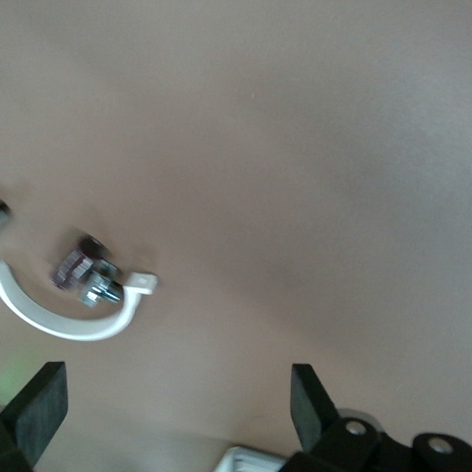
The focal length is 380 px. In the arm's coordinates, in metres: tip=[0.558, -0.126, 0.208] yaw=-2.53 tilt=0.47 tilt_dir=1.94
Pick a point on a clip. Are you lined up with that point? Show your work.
Clip: pixel (72, 328)
Spot straight below the gripper: (217, 188)
Error right in the picture ≈ -0.173 m
Error up in the picture ≈ -0.183 m
Picture right, in the arm's axes = (cos(yaw), sin(yaw)) = (cos(-2.53), sin(-2.53)) = (-0.819, -0.574)
Picture up, in the arm's axes = (-sin(yaw), cos(yaw)) = (0.574, -0.819)
Move = error right × picture right + error up × picture up = -0.173 × (-0.819, -0.574) + (-0.183) × (0.574, -0.819) = (0.037, 0.249) m
Goal = tip + move = (0.558, -0.126) + (0.037, 0.249) = (0.595, 0.123) m
Distance to move = √(0.037² + 0.249²) = 0.252 m
Lined up (within 0.02 m)? 0.252 ≥ 0.02, so no
